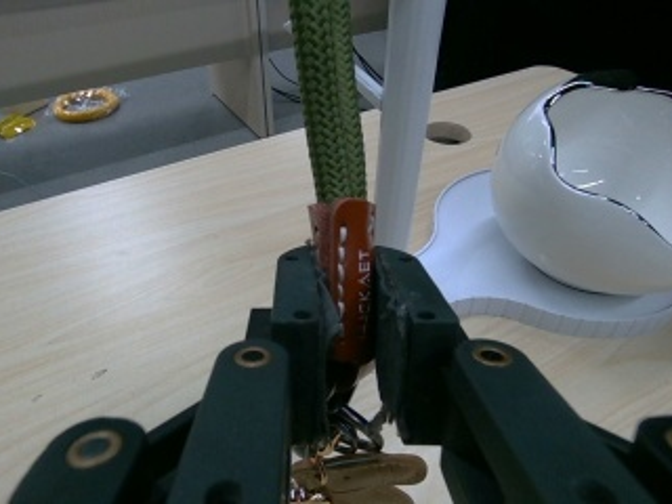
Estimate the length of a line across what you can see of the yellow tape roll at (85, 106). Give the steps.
True span ~ 28.3 cm
Edges: (53, 112), (119, 99)
Span in pixels = sqrt((119 - 53)**2 + (112 - 99)**2) = 67 px
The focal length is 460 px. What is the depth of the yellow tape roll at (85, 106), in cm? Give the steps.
Distance from the camera = focal length * true span / span in pixels = 460 * 28.3 / 67 = 194.3 cm
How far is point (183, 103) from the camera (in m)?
2.13
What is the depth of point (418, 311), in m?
0.08
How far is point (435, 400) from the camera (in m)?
0.08
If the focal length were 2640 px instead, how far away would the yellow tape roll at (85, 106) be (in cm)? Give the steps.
Distance from the camera = focal length * true span / span in pixels = 2640 * 28.3 / 67 = 1115.1 cm
